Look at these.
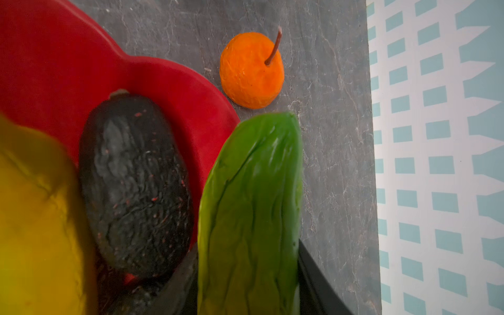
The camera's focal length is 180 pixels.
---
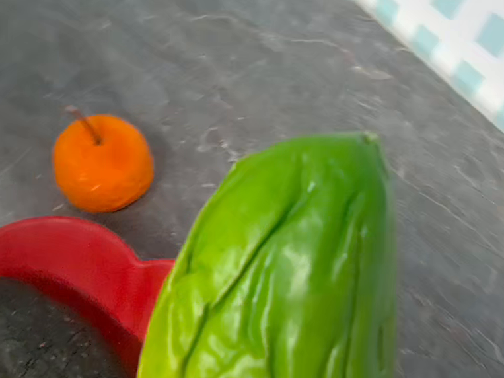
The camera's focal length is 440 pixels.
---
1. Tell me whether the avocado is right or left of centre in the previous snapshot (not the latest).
left
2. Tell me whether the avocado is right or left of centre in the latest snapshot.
left
